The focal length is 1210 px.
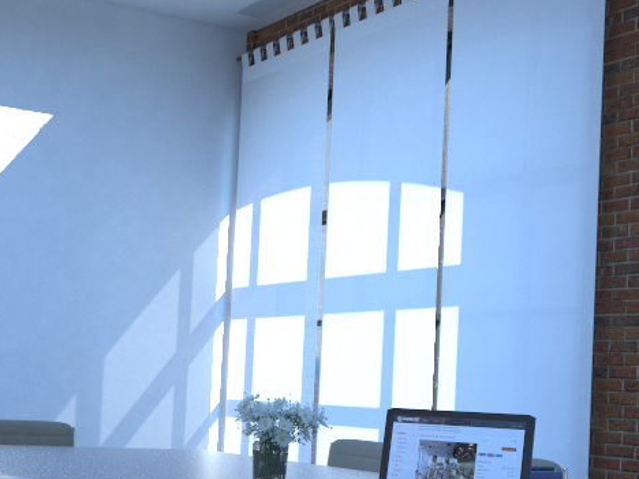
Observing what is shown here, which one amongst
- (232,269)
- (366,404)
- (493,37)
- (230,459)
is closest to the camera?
(230,459)

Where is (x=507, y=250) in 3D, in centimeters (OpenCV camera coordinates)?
(105, 7, 689)

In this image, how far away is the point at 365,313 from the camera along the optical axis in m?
7.93

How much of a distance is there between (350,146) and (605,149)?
7.32ft

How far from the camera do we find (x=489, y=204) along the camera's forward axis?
23.2 feet

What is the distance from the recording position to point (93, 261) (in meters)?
8.90

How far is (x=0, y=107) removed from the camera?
8.61m

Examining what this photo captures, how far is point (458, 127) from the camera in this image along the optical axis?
7.37m

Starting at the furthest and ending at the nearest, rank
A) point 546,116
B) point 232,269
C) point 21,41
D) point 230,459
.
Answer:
point 232,269 > point 21,41 > point 546,116 > point 230,459

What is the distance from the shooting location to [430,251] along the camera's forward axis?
7.45 meters

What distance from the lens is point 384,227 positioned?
25.8 ft

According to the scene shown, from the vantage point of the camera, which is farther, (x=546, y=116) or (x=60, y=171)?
(x=60, y=171)

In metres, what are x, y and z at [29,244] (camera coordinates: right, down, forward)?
(-2.09, 0.04, 8.63)

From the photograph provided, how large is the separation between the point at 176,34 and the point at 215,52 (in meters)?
0.35

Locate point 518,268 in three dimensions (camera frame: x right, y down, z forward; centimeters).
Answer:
(109, 16, 679)

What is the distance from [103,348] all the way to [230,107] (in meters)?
2.21

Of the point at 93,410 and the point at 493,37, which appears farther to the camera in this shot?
the point at 93,410

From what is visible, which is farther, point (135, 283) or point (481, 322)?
point (135, 283)

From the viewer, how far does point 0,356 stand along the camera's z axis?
27.7ft

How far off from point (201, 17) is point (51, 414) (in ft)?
10.7

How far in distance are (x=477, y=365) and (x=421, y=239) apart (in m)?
0.95

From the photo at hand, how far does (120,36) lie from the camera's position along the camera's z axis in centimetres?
920

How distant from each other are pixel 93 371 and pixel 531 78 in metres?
3.90
